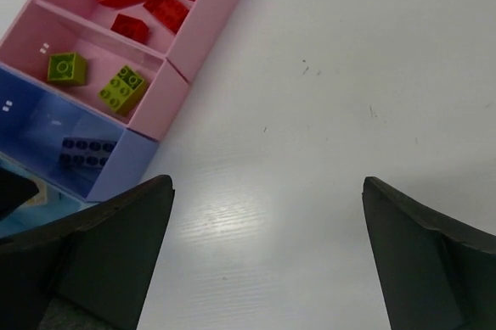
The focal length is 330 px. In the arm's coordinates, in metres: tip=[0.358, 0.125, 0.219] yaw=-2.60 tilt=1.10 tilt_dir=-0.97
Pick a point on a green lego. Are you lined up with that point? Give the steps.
Green lego: pixel (125, 89)
Spot straight below the gripper: (297, 203)
Offset right in the image ≈ -0.186 m
Offset up in the image ≈ 0.123 m
Image right, in the arm's axes = (cos(yaw), sin(yaw)) = (cos(-2.60), sin(-2.60)) = (-0.857, -0.516)
Image up, in the arm's axes = (-sin(yaw), cos(yaw)) = (0.516, -0.857)
Move = offset right · image right + offset up · image up = -0.186 · (-0.857, -0.516) + 0.123 · (0.516, -0.857) = (0.223, -0.009) m
Target = tip + move = (0.358, 0.125) + (0.223, -0.009) = (0.581, 0.116) m
Length of the move = √(0.223² + (-0.009)²) = 0.223 m
Lined up (within 0.02 m)? 0.223 ≥ 0.02, so no
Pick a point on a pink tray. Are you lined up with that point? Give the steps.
Pink tray: pixel (63, 19)
Spot straight below the gripper: (297, 203)
Offset right in the image ≈ -0.240 m
Offset up in the image ≈ 0.189 m
Image right, in the arm's axes = (cos(yaw), sin(yaw)) = (cos(-2.60), sin(-2.60)) = (-0.857, -0.516)
Image up, in the arm's axes = (-sin(yaw), cos(yaw)) = (0.516, -0.857)
Move = offset right · image right + offset up · image up = -0.240 · (-0.857, -0.516) + 0.189 · (0.516, -0.857) = (0.303, -0.038) m
Target = tip + move = (0.358, 0.125) + (0.303, -0.038) = (0.661, 0.087) m
Length of the move = √(0.303² + (-0.038)²) = 0.305 m
Lined up (within 0.02 m)? 0.305 ≥ 0.02, so no
